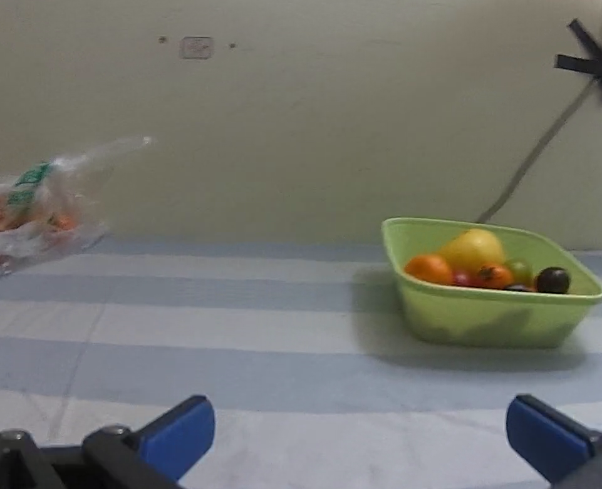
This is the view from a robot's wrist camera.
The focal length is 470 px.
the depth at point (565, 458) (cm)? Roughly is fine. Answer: 9 cm
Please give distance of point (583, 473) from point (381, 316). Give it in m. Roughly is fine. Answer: 0.30 m
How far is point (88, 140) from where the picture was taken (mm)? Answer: 492 mm
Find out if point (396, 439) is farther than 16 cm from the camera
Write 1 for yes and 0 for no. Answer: 1
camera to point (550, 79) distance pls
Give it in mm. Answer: 486 mm
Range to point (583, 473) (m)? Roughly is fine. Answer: 0.07 m
